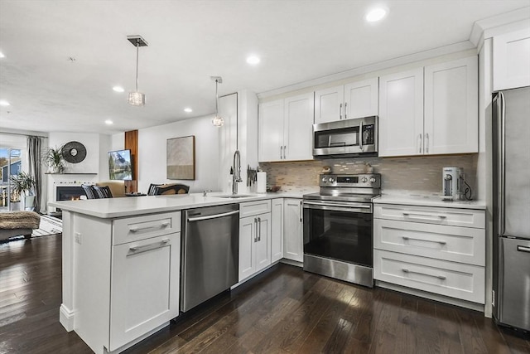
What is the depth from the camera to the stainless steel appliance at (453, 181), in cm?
242.7
